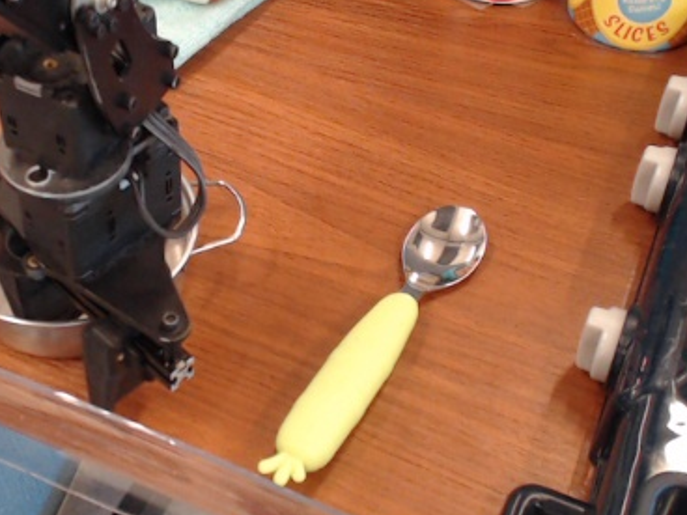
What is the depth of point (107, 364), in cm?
36.7
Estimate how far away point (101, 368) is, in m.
0.37
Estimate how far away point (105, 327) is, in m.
0.37
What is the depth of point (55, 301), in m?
0.42
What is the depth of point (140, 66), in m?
0.32
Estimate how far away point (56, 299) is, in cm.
41.7
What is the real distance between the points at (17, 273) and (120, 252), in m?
0.05
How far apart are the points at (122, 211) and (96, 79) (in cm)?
7.0
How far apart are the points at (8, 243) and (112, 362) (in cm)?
5.9
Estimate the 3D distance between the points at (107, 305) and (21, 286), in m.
0.06
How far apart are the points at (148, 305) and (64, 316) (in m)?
0.08
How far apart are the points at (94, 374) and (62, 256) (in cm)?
5.0
